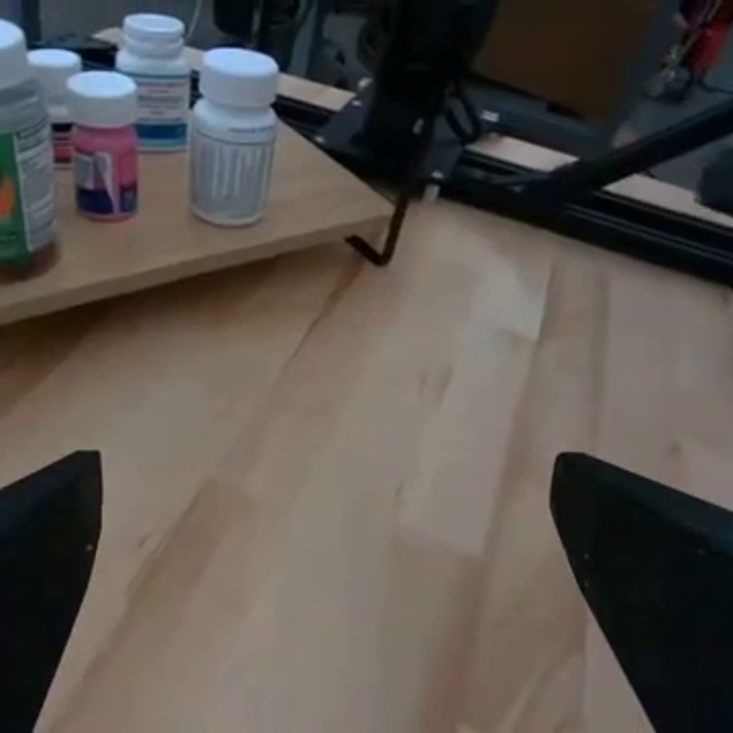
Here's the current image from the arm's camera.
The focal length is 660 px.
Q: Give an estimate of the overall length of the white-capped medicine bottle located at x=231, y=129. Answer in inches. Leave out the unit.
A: 3.9
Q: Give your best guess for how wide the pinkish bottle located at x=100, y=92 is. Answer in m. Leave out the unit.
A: 0.036
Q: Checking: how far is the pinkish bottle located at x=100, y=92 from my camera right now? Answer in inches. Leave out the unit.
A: 13.9
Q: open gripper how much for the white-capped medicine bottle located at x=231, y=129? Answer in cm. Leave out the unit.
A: 5.0
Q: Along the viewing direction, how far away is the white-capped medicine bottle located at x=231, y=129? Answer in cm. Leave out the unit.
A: 37.5
